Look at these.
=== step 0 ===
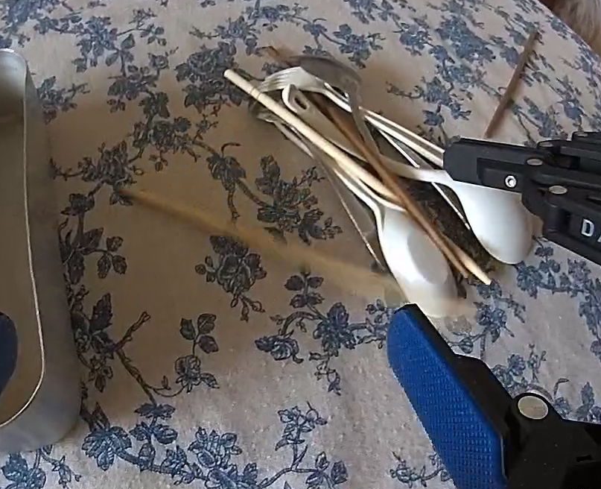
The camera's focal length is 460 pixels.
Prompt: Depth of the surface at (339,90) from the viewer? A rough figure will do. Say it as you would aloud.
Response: Two hundred sixty-six millimetres.

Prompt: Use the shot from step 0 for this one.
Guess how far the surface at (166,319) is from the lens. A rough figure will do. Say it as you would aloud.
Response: One hundred ninety-seven millimetres.

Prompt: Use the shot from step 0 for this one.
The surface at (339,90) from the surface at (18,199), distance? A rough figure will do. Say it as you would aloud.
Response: One hundred ninety-seven millimetres.

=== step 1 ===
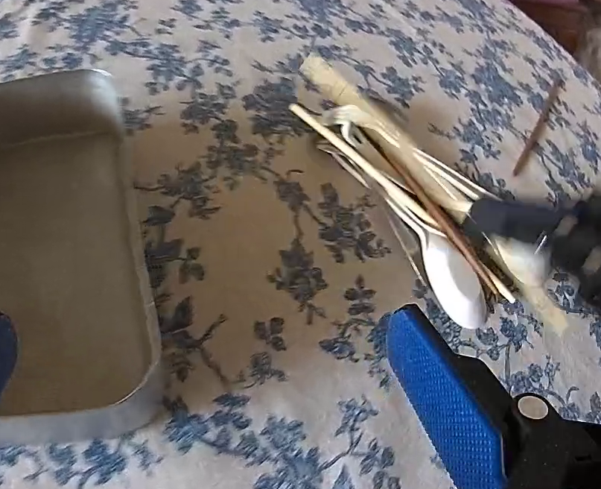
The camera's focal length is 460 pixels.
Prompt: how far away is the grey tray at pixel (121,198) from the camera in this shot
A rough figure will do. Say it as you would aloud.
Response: Two hundred fifty-nine millimetres.

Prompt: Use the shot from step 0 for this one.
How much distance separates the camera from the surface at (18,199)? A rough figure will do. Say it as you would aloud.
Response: Two hundred twelve millimetres.

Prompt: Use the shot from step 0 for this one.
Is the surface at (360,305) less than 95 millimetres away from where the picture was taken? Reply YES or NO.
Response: NO.

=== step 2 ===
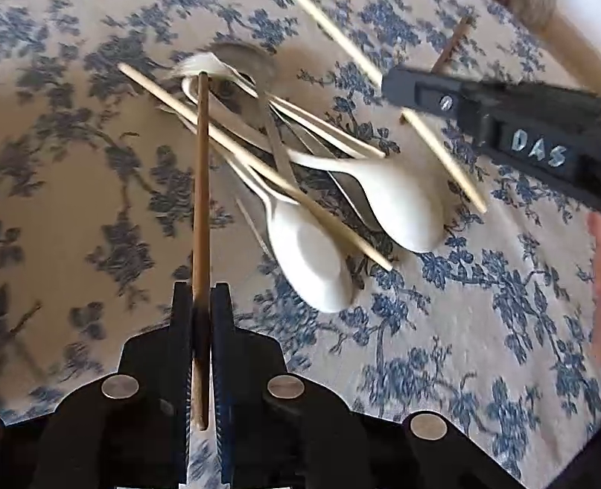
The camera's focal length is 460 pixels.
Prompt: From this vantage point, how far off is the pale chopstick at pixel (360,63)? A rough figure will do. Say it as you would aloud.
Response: Three hundred nineteen millimetres.

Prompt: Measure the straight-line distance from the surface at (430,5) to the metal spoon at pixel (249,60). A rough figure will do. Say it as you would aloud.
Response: Two hundred thirty-six millimetres.

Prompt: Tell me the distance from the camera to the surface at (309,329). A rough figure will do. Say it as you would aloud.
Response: Two hundred sixteen millimetres.

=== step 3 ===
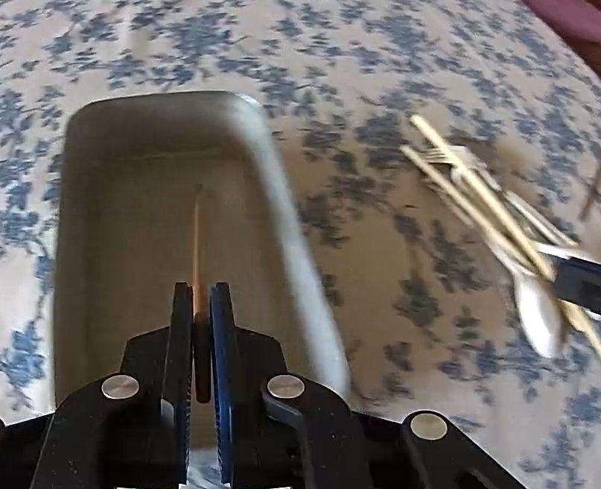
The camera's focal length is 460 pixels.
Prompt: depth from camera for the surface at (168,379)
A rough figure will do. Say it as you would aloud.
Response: Eighty-seven millimetres.

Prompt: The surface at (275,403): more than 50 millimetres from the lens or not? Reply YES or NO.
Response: YES.

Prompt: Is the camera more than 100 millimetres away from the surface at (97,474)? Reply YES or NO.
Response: NO.

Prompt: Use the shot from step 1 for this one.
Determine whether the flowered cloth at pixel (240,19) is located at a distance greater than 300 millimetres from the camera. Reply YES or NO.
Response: YES.

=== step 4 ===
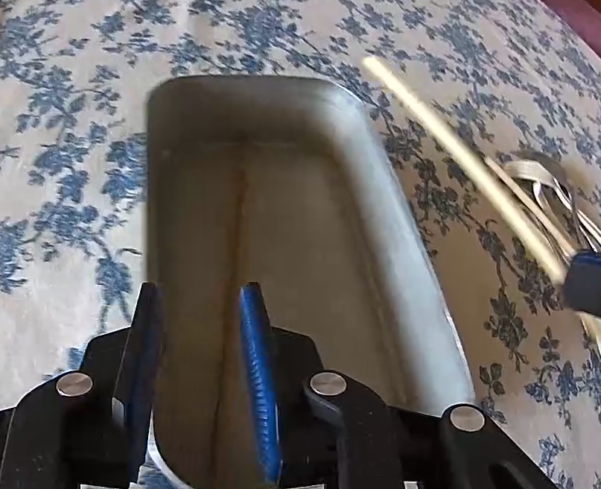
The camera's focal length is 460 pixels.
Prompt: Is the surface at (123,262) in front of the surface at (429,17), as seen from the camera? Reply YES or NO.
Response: YES.

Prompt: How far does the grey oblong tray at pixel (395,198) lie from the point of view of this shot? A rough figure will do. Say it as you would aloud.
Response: Two hundred eighteen millimetres.

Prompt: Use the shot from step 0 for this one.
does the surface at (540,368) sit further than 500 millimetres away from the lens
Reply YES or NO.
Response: NO.

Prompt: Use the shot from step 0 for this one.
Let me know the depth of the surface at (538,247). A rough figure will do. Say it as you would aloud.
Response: Two hundred fifty-three millimetres.

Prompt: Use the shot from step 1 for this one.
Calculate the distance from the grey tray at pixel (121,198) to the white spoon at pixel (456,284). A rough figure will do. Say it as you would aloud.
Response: Two hundred two millimetres.

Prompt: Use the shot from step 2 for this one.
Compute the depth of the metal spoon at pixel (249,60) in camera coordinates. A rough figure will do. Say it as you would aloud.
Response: Two hundred seventy-four millimetres.

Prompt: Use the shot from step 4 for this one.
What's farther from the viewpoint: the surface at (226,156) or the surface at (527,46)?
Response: The surface at (527,46).

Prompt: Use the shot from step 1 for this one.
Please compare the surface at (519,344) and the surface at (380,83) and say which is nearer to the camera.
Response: The surface at (519,344).

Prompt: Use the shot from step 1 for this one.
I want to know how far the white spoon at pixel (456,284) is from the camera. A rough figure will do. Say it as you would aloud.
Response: Two hundred forty-seven millimetres.

